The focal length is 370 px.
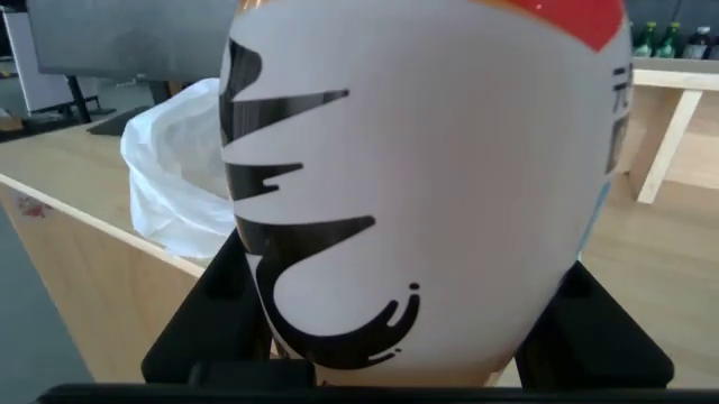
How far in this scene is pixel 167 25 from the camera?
2.446ft

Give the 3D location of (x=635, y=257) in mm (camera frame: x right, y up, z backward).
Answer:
(300, -59, -403)

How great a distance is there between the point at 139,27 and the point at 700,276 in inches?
38.67

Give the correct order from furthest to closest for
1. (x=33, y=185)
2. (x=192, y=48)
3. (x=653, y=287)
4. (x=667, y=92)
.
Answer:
(x=192, y=48)
(x=33, y=185)
(x=667, y=92)
(x=653, y=287)

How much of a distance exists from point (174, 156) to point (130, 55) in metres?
0.45

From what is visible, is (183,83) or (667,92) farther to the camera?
(183,83)

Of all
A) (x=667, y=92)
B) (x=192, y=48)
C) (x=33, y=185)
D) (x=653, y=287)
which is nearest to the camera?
(x=653, y=287)

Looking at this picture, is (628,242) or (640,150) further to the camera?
(640,150)

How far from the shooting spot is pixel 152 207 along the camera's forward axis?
0.43m

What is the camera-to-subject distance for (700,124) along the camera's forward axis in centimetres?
49.4

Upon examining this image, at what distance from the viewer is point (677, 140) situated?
45.7 cm

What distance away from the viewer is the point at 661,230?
0.45 m

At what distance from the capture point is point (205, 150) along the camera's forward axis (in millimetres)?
555

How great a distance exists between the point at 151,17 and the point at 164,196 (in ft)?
1.72

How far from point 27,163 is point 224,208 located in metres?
0.51

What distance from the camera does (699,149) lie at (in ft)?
1.67

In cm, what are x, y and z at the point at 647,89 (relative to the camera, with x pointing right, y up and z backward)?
(39.7, 15.8, -51.1)

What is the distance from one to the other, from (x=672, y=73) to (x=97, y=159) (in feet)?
2.93

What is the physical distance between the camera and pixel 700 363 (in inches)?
11.46

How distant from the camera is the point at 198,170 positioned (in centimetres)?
52.8

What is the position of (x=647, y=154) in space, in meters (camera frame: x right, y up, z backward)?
(0.395, 0.067, -0.508)

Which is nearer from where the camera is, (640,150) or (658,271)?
(658,271)

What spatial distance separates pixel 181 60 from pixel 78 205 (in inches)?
14.59
